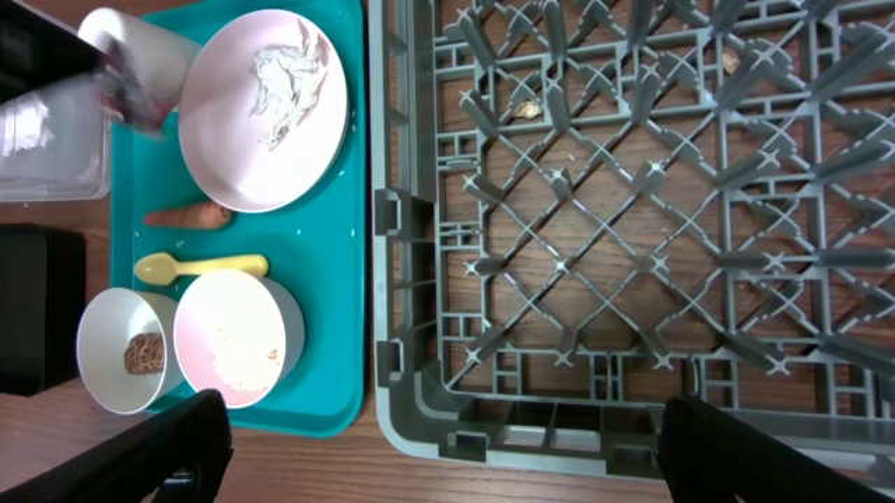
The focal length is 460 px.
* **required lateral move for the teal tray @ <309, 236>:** left
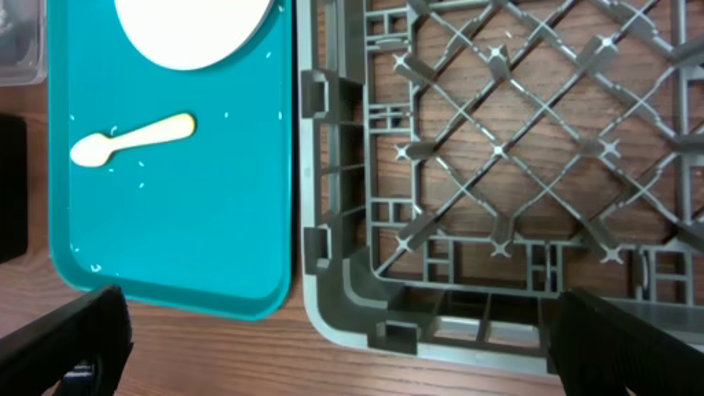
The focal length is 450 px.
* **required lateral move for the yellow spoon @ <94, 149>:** left
